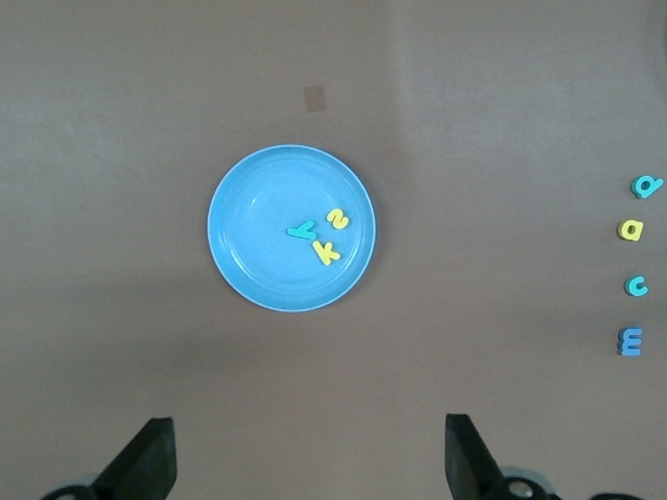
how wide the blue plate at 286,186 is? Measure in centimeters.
Something like 20 cm.
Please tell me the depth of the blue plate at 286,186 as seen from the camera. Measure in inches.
It's about 22 in away.
